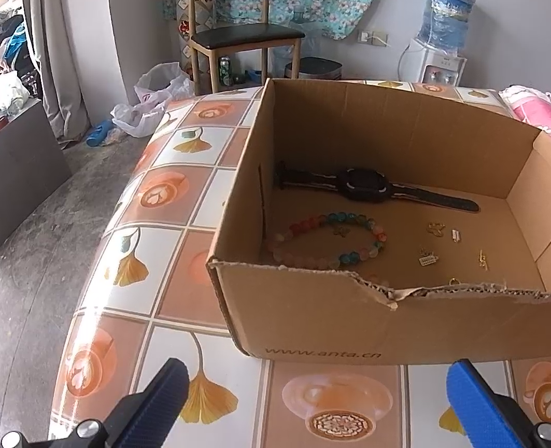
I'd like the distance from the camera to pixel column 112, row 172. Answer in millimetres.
Pixel column 112, row 172 sits about 1190 mm away.

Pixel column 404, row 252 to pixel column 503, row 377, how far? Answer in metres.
That's roughly 0.142 m.

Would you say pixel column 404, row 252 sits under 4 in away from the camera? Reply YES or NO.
NO

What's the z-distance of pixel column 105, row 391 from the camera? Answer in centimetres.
About 18.9 cm.

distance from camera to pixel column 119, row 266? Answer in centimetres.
I'd say 27.0 cm.

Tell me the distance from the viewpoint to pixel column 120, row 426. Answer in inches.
I'd say 2.4 in.

